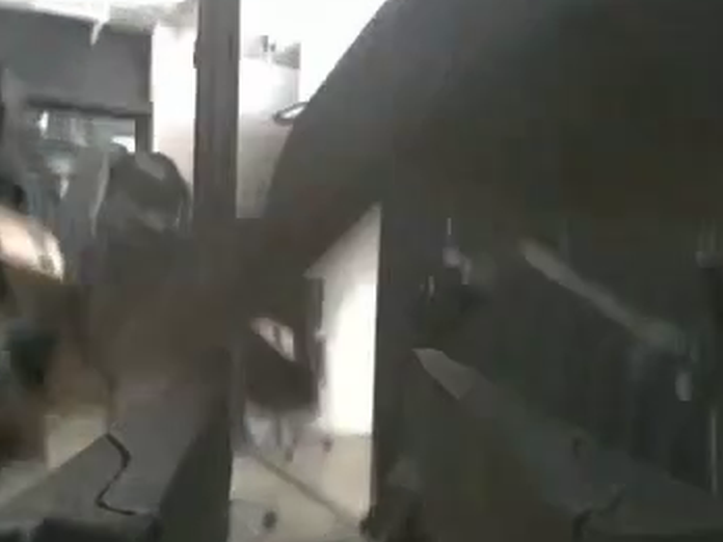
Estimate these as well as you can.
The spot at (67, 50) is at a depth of 4.16 m.
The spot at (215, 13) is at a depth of 0.66 m.
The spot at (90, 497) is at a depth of 0.06 m.
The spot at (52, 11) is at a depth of 4.09 m.
